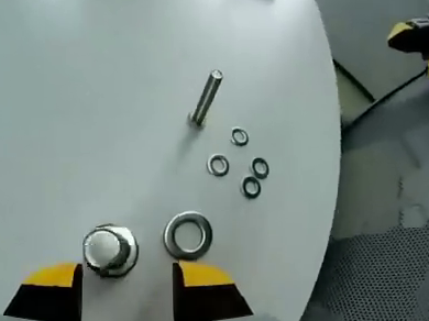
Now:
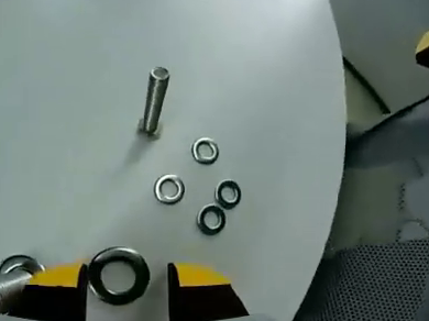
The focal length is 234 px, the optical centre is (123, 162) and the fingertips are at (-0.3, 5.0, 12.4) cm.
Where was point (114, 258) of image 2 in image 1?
[184, 221]
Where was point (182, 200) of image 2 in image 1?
[228, 173]
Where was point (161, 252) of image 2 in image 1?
[218, 213]
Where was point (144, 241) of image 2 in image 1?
[205, 205]
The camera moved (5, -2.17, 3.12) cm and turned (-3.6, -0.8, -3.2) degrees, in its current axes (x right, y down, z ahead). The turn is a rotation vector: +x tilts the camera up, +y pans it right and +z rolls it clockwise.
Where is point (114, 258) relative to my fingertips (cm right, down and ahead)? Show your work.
Match in image 1: (184, 221)
Lens distortion: small
Without the rotation = (184, 221) rotated by (3.6, 0.8, 3.2) degrees = (184, 209)
Shift in x = 184 − 114 = 70 px
Pixels from centre = 184 − 123 = 61 px
Depth = (focal length × move right − pixels from centre × move ahead) ÷ shift = (234 × 5 − 61 × 3.12) ÷ 70 = (1170 − 190.32) ÷ 70 = 979.68 ÷ 70 = 14.0 cm
Right of the camera ≈ -0.5 cm
Down from the camera ≈ 6.2 cm
Offset = (right, down, depth) − fingertips = (-0.5, 6.2, 14.0) − (-0.3, 5.0, 12.4) = (-0.2, 1.2, 1.6) cm
Between the fingers? no
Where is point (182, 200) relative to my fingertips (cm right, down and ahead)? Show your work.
Match in image 1: (228, 173)
Lens distortion: too large to triangulate
Depth by eye ≈ 14.5 cm
Right of the camera ≈ 3.8 cm
Down from the camera ≈ 2.5 cm
Offset = (right, down, depth) − fingertips = (3.8, 2.5, 14.5) − (-0.3, 5.0, 12.4) = (4.1, -2.5, 2.1) cm
Between the fingers? no
